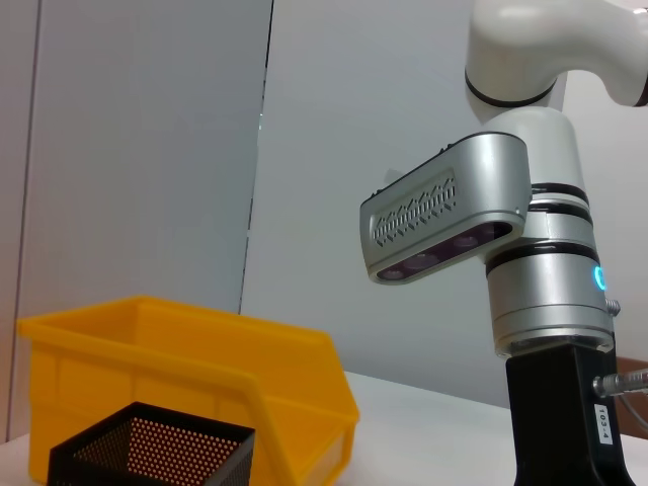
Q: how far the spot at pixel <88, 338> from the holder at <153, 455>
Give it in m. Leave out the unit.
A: 0.110
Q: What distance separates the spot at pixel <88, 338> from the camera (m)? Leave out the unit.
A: 0.411
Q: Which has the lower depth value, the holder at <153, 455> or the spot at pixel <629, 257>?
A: holder at <153, 455>
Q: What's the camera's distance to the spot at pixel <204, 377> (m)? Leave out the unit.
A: 0.385
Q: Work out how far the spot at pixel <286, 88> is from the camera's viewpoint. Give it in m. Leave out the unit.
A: 0.869
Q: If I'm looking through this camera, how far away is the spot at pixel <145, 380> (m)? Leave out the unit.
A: 0.402
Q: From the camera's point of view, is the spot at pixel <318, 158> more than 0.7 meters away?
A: yes
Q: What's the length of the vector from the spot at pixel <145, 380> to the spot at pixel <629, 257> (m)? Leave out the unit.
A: 2.203
